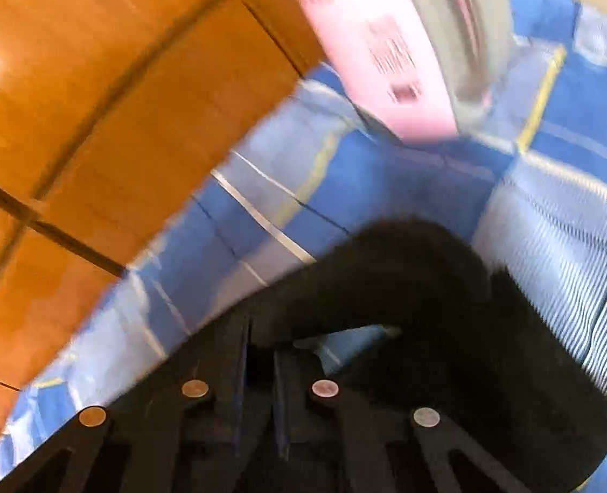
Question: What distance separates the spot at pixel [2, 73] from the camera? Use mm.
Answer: About 205mm

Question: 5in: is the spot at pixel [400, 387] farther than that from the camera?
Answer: Yes

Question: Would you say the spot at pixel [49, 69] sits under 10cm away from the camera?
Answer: No

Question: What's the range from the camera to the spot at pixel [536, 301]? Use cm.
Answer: About 16.2cm

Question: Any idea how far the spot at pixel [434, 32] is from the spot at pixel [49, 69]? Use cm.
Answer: About 37.0cm

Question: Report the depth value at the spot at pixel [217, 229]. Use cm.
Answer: About 33.7cm

